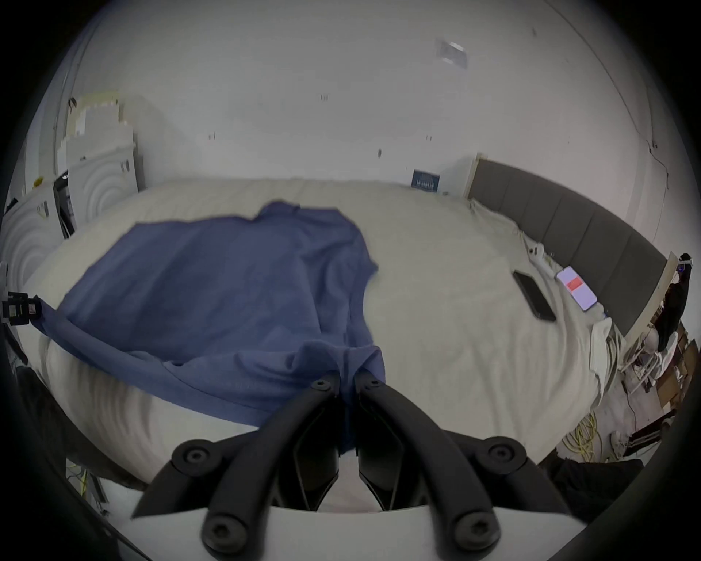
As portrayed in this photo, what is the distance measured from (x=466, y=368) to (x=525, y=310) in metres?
0.244

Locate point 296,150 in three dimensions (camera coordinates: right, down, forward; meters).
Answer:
(-0.292, -0.707, 0.957)

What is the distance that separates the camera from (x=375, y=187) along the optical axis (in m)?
0.899

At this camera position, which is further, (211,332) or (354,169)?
(354,169)

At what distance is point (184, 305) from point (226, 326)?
0.080 m

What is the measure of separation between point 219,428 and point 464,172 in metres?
1.517

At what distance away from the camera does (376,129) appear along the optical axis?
926mm

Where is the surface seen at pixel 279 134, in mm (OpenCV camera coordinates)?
(-379, -784, 892)

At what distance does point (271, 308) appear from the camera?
9.70 inches

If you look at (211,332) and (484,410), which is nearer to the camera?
(484,410)

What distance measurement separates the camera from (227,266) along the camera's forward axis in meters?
0.293

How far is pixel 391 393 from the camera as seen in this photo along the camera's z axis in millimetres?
78

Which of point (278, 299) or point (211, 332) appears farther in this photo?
point (278, 299)

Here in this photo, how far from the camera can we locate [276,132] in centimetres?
88.5

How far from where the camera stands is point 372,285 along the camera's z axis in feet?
1.045

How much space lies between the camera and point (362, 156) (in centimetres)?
101.4

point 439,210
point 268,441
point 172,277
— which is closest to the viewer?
point 268,441

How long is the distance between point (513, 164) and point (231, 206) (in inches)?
67.01

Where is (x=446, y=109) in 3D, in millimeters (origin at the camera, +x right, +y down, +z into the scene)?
(552, -989, 843)

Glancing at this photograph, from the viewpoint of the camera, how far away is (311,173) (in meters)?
1.044

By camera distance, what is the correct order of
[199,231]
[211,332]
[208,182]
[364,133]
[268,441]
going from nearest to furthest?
[268,441] → [211,332] → [199,231] → [208,182] → [364,133]

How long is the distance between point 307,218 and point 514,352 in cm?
46.6

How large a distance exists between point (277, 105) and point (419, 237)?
3.379ft
